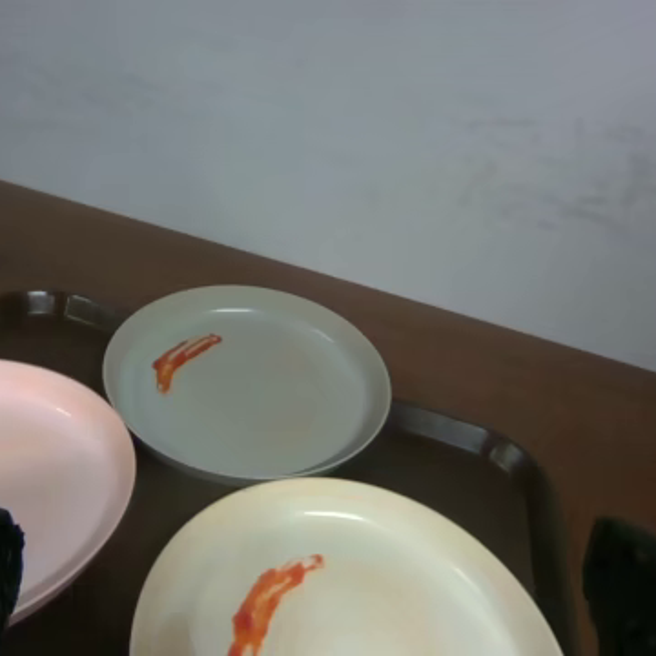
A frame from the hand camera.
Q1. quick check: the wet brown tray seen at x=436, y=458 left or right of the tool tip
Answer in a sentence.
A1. Aligning the TCP with the wet brown tray seen at x=436, y=458 requires a shift to the right.

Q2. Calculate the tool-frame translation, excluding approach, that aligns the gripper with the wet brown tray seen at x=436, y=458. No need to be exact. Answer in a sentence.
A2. The in-plane displacement from the gripper axis to the wet brown tray seen at x=436, y=458 amounts to 9 centimeters to the right and 18 centimeters down.

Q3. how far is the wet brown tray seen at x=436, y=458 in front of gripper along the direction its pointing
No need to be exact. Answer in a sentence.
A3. The along-axis distance from the fingertips to the wet brown tray seen at x=436, y=458 works out to 26 centimeters.

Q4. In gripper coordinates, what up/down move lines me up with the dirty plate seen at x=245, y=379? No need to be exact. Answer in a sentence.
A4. The gripper's vertical error to the dirty plate seen at x=245, y=379, expressed in its own frame, is 14 centimeters down.

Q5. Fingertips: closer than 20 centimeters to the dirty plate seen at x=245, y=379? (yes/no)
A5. No.

